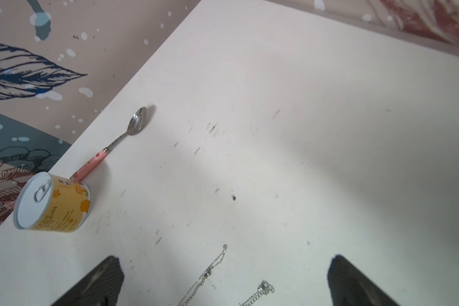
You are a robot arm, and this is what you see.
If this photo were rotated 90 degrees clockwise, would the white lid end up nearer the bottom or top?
Top.

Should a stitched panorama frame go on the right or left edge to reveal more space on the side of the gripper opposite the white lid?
Right.

